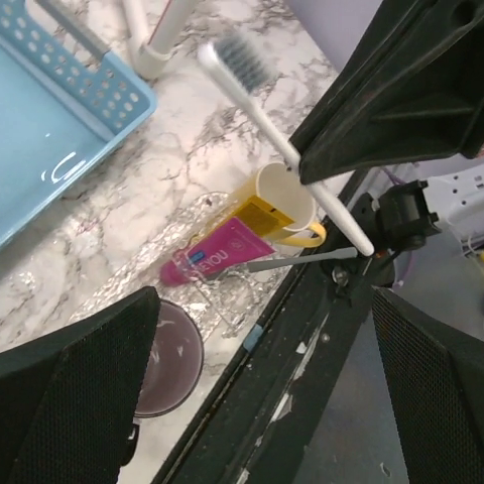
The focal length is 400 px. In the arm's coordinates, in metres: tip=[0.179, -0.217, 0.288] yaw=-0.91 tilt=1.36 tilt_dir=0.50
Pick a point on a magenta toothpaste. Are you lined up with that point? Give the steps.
Magenta toothpaste: at (217, 252)
Spot straight below the gripper: (89, 372)
Gap right in the picture ≈ 0.060 m
Gap up in the picture ≈ 0.092 m
Picture right, in the arm's axes = (cos(yaw), sin(yaw)) = (cos(-0.91), sin(-0.91)) = (0.614, -0.790)
Picture up, in the arm's axes = (-sin(yaw), cos(yaw)) = (0.790, 0.614)
Move = gap right · picture right + gap up · picture up = 0.060 · (0.614, -0.790) + 0.092 · (0.790, 0.614) = (0.110, 0.009) m
Target = tip + move = (0.179, -0.217) + (0.110, 0.009) = (0.289, -0.208) m
Distance to move = √(0.110² + 0.009²) = 0.110 m
Lined up (within 0.02 m)? 0.110 ≥ 0.02, so no
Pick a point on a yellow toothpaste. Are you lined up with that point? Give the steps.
Yellow toothpaste: at (252, 214)
Spot straight below the gripper: (89, 372)
Gap right in the picture ≈ 0.079 m
Gap up in the picture ≈ 0.124 m
Picture right, in the arm's axes = (cos(yaw), sin(yaw)) = (cos(-0.91), sin(-0.91)) = (0.614, -0.790)
Picture up, in the arm's axes = (-sin(yaw), cos(yaw)) = (0.790, 0.614)
Move = gap right · picture right + gap up · picture up = 0.079 · (0.614, -0.790) + 0.124 · (0.790, 0.614) = (0.146, 0.014) m
Target = tip + move = (0.179, -0.217) + (0.146, 0.014) = (0.325, -0.203) m
Distance to move = √(0.146² + 0.014²) = 0.147 m
Lined up (within 0.02 m)? 0.147 ≥ 0.02, so no
